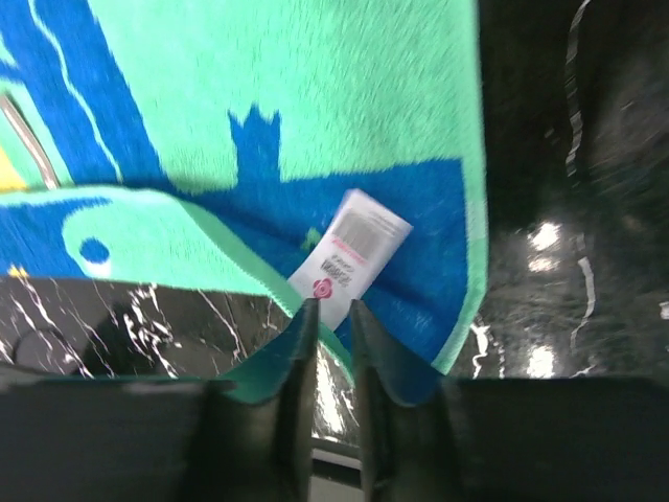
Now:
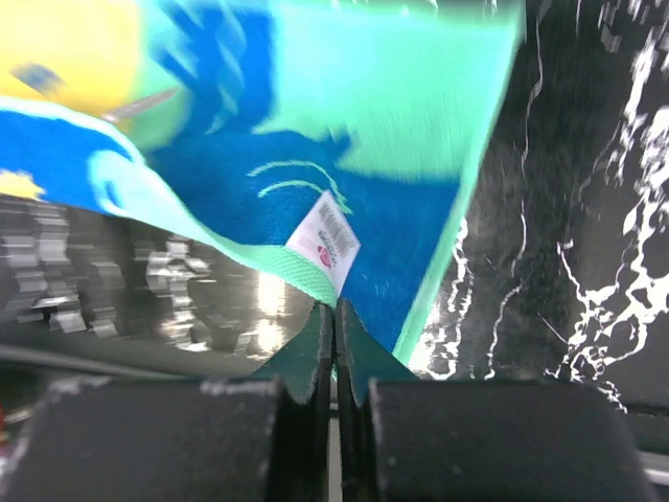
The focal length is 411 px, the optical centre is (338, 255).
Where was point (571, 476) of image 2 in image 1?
on the gripper
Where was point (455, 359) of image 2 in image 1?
hidden
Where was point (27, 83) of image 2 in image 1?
out of view
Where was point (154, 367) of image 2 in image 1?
hidden
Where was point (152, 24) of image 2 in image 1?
out of view
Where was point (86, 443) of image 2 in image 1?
on the gripper
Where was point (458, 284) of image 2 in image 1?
[480, 360]
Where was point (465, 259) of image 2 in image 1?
[485, 327]
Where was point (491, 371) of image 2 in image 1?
hidden
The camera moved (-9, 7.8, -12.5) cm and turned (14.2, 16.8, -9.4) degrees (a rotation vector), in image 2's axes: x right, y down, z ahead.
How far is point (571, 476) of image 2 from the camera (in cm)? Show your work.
In image 1: it moves with the camera, so can't triangulate
Depth ≈ 3.0 cm
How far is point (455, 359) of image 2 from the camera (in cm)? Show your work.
In image 1: hidden, so can't triangulate
Depth ≈ 31.6 cm
